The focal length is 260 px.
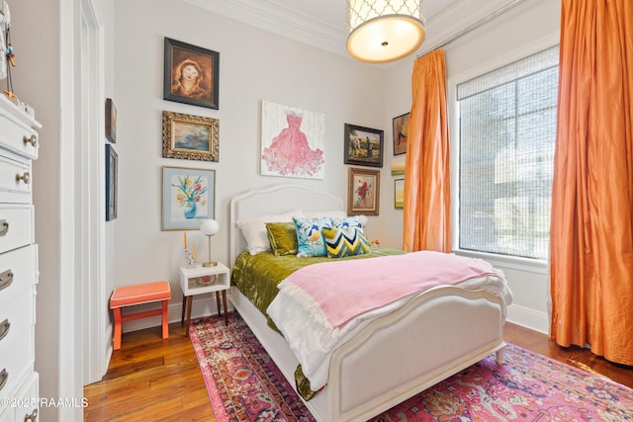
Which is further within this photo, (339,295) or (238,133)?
(238,133)

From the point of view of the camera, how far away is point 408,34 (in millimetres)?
1684

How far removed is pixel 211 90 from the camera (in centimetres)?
264

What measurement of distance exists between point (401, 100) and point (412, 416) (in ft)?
11.5

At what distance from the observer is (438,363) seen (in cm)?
147

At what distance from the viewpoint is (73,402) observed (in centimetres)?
106

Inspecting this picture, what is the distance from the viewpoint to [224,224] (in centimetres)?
275

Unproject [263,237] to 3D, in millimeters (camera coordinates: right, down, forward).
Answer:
(-519, 262, 2570)

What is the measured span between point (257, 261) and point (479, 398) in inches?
68.2

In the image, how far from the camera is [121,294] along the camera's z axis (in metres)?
2.05

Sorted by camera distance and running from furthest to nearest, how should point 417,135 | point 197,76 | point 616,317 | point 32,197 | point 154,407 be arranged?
1. point 417,135
2. point 197,76
3. point 616,317
4. point 154,407
5. point 32,197

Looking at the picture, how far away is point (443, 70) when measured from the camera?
302cm

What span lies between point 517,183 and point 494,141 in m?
0.50

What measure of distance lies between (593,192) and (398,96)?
2.45 metres

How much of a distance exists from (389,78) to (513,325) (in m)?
3.39

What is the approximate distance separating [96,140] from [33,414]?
1.42m

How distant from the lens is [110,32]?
2.08 metres

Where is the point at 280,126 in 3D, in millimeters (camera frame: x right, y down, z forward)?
(-415, -967, 3016)

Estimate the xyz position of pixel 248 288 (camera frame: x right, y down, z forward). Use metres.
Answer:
(-0.56, 0.64, 2.17)

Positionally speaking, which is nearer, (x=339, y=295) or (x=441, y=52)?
(x=339, y=295)

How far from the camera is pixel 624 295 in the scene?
70.5 inches

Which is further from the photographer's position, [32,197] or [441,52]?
[441,52]

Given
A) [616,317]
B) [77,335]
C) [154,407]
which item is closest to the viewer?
[77,335]
